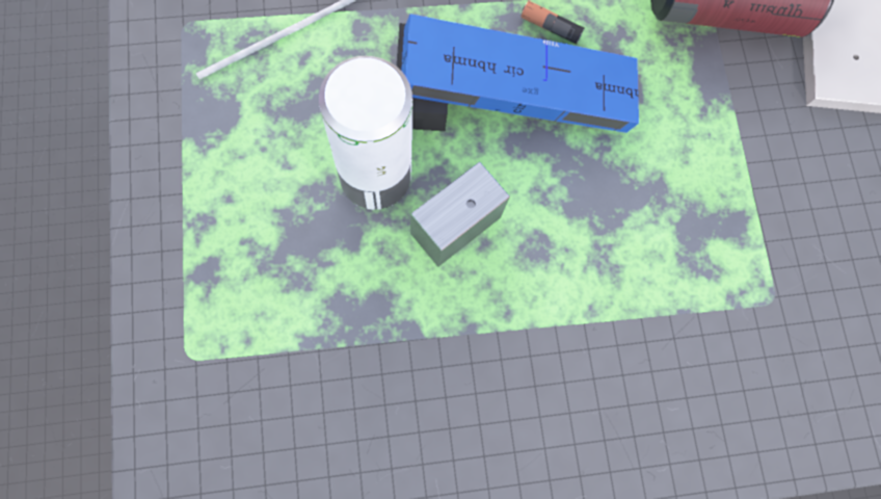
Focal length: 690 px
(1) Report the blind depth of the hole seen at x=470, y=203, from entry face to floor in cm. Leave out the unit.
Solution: 0.5
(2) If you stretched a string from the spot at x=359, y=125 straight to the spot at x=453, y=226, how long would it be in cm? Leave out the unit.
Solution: 10.7
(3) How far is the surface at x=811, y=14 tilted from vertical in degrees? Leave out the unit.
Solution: 26
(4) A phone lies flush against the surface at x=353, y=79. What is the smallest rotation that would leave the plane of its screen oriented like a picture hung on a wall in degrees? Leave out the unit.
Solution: 90
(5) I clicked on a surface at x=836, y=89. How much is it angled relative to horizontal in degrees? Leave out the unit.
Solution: 0
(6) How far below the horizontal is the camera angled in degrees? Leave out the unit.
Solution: 75
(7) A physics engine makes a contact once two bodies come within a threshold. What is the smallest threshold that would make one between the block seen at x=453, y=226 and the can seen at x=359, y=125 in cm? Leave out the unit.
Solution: 2.4
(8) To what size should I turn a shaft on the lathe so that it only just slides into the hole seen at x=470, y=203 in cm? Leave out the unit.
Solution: 0.7
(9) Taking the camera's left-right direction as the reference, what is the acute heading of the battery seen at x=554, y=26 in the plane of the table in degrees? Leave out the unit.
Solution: 28
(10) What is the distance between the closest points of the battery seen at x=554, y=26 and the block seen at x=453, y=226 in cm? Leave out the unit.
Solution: 14.3
